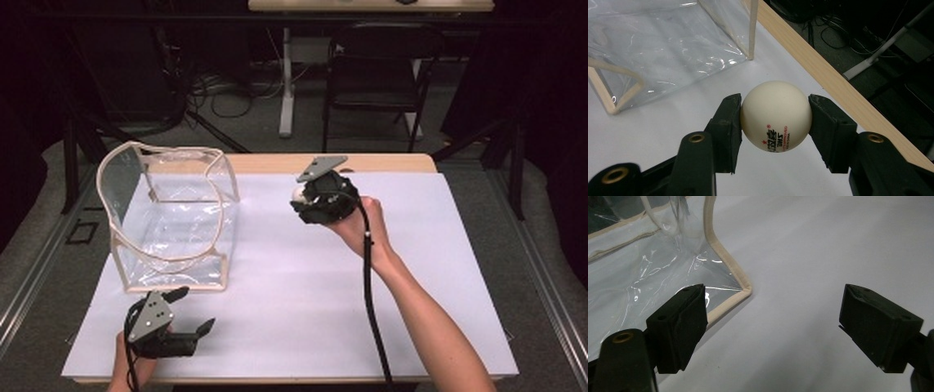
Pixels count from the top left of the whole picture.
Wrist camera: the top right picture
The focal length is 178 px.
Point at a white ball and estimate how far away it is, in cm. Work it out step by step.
Pixel: (775, 117)
Edges: (740, 116), (811, 116)
Apparent size = 811 - 740 = 71 px
True size ≈ 3.5 cm
Distance from the camera = focal length × true size / apparent size = 178 × 3.5 / 71 = 8.8 cm
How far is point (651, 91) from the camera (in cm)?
27.4
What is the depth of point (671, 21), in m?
0.36
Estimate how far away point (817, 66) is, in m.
0.42
